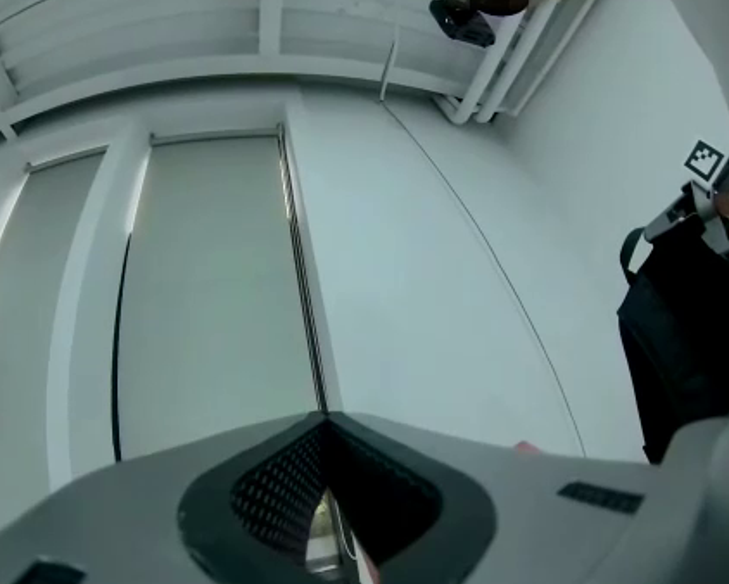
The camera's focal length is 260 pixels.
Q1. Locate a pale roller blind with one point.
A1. <202, 284>

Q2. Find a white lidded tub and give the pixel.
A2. No white lidded tub in view

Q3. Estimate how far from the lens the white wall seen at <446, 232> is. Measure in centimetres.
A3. 103.0

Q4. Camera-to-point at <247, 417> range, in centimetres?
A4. 74.9

